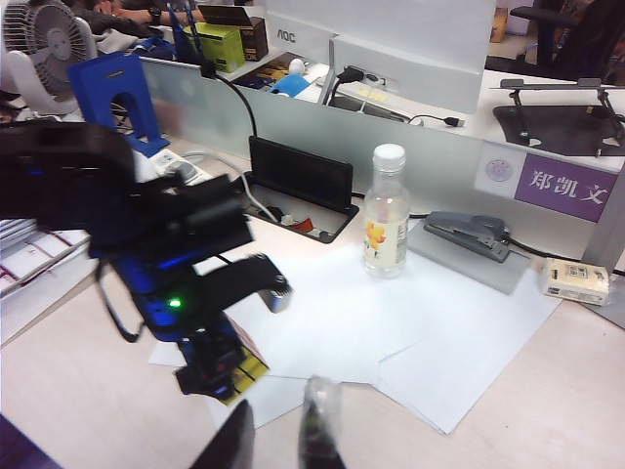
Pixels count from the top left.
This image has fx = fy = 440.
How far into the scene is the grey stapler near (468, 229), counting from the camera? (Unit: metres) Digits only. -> 0.713
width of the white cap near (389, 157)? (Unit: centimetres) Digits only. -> 4.0
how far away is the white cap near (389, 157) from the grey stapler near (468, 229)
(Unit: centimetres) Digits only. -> 22.6
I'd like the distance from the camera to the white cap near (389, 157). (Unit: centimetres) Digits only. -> 57.1
